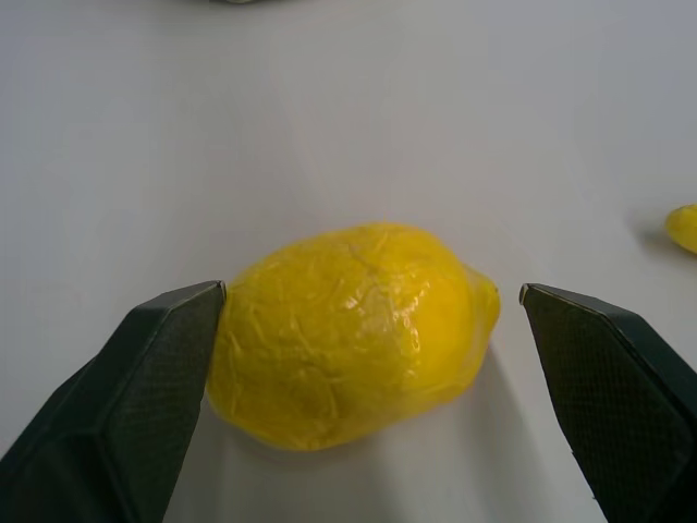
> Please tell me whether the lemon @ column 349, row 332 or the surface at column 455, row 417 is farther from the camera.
The surface at column 455, row 417, I'd say.
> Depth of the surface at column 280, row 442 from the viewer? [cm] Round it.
Somewhere near 9 cm.
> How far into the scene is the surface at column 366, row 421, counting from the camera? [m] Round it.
That's 0.09 m.
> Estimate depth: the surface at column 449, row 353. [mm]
It's 90 mm away.
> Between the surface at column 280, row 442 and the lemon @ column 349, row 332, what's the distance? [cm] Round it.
My estimate is 3 cm.
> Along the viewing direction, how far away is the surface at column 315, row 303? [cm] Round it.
Depth: 9 cm.
